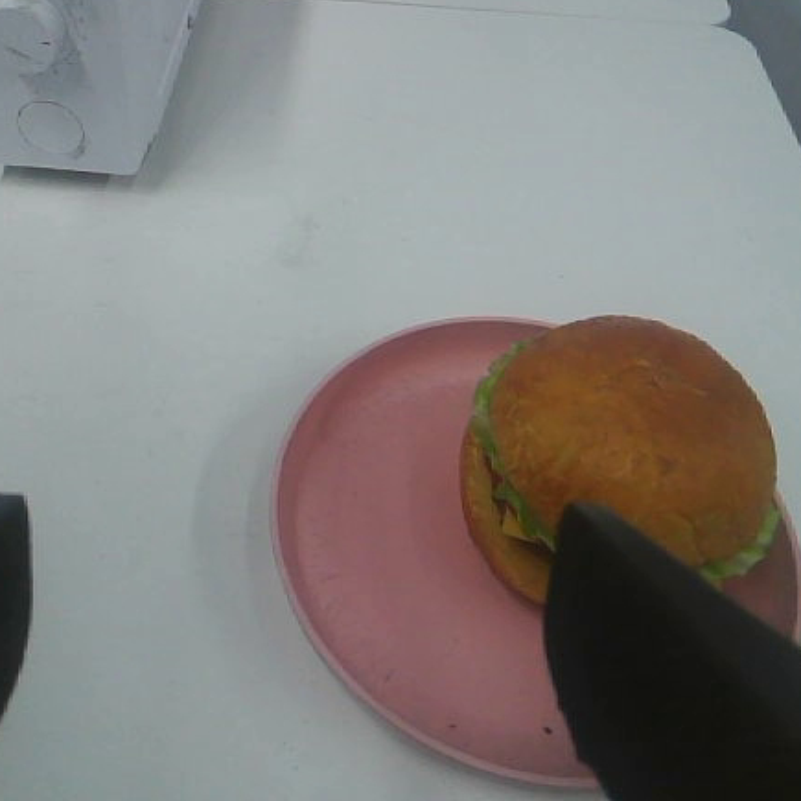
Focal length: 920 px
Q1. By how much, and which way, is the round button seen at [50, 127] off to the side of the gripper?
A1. Around 12.6cm to the left.

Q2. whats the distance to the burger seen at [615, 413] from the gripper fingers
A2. The gap is 22.1cm.

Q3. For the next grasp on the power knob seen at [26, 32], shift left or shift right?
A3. It's left for the power knob seen at [26, 32].

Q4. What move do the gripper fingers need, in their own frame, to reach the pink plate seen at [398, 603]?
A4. 4.4cm to the right, 16.6cm down and 20.6cm forward.

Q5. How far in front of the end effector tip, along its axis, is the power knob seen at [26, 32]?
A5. 36.0cm along the approach axis.

